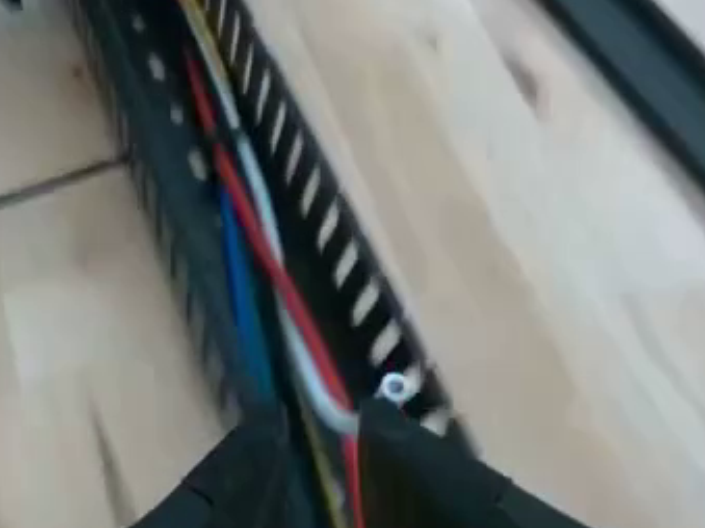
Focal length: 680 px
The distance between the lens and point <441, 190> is 26.4 centimetres.
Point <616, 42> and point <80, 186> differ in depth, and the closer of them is point <80, 186>.
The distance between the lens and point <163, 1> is 25.0 centimetres.
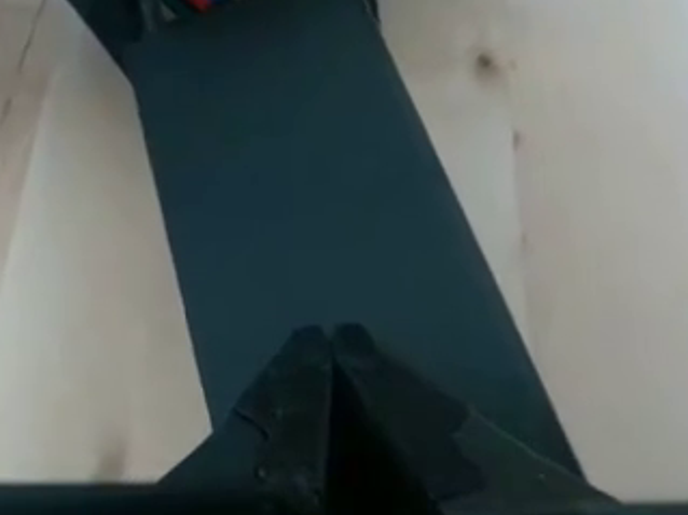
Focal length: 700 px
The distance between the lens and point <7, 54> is 17.6 centimetres.
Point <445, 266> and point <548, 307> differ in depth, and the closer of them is point <445, 266>.
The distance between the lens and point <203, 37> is 13.6 centimetres.
